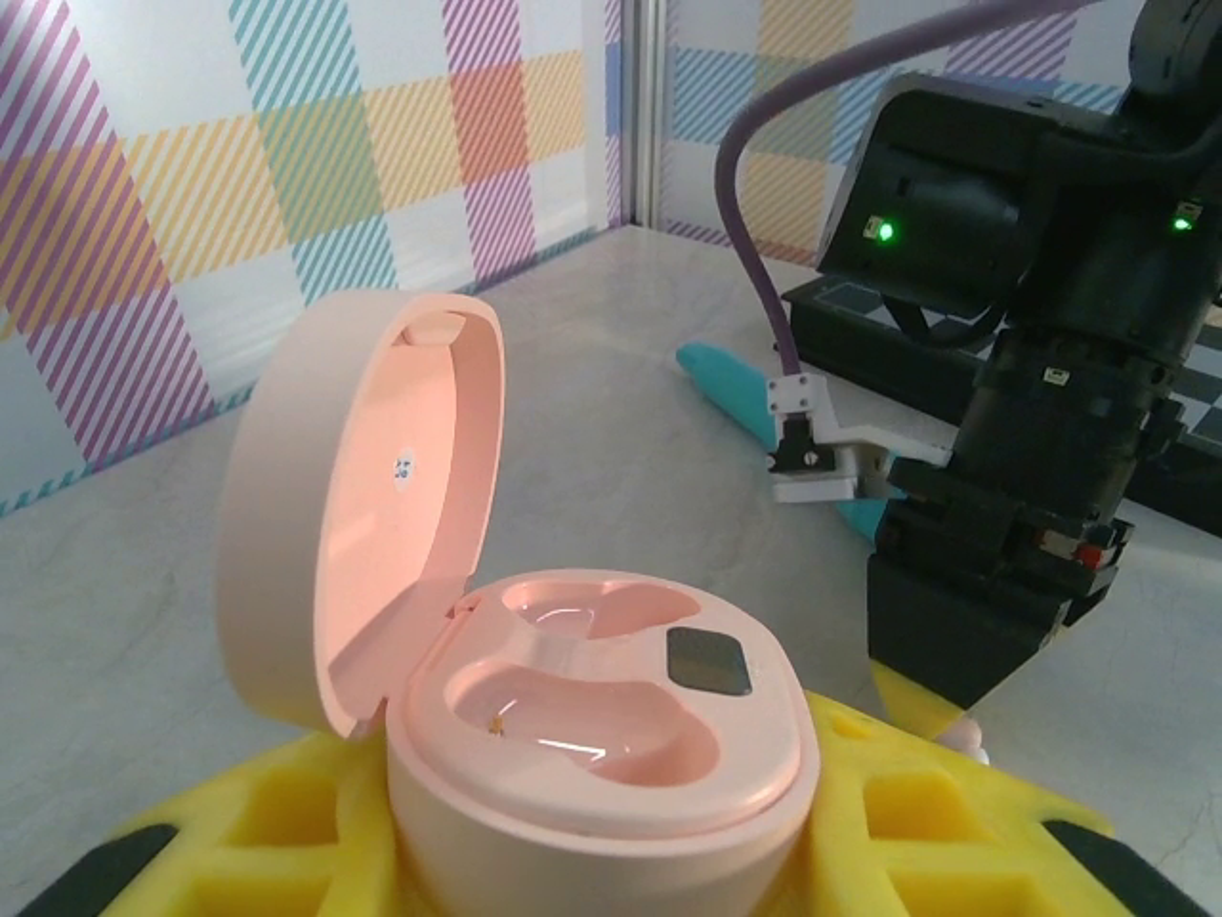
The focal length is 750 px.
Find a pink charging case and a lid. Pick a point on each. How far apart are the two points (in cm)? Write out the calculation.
Pink charging case: at (604, 749), depth ≈ 6.7 cm
Lid: at (367, 449), depth ≈ 8.3 cm
Gap in the image plane ≈ 3.8 cm
Depth gap = 8.3 - 6.7 = 1.6 cm
Total distance = √(gap in the image plane² + depth gap²) = √(3.8² + 1.6²) = 4.1 cm
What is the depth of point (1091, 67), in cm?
57.0
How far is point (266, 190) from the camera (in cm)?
50.5
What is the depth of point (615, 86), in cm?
77.6
